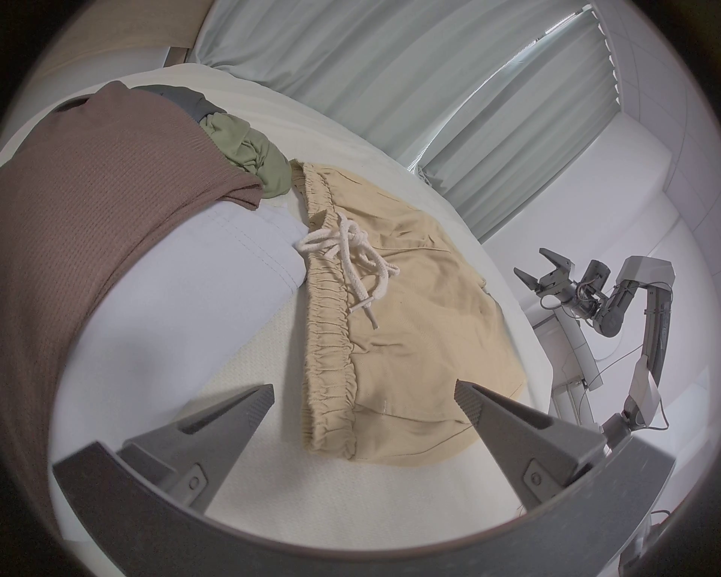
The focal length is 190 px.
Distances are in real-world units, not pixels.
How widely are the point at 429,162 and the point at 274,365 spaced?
153.3 centimetres

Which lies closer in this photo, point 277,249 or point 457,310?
point 277,249

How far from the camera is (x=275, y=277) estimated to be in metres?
0.118

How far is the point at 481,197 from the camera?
4.832 ft

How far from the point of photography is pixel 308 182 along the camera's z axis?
0.652 ft

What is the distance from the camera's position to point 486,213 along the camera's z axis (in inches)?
63.79

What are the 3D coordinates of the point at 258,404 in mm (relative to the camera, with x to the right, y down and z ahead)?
(-46, 52, 73)

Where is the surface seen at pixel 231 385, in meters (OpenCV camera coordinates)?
(-0.066, 0.050, 0.082)

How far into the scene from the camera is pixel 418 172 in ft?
4.042

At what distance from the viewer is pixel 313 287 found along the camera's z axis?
14.0 centimetres

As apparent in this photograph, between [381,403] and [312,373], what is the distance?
51 millimetres

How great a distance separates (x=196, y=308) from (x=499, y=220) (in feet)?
7.748

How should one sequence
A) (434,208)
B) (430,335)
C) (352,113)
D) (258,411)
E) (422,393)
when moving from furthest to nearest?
(352,113), (434,208), (430,335), (422,393), (258,411)

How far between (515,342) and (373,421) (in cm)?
52.3

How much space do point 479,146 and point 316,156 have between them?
1.417 m

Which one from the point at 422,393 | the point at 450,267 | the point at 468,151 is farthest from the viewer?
the point at 468,151

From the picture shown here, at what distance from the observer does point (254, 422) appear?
69mm

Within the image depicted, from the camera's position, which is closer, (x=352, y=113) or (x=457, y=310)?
(x=457, y=310)

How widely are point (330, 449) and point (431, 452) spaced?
94mm

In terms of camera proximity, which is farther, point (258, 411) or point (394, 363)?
point (394, 363)

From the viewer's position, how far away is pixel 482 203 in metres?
1.518

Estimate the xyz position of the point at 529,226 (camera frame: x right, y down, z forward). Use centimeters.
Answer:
(173.0, -63.8, 155.2)

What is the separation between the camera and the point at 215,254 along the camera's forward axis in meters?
0.090
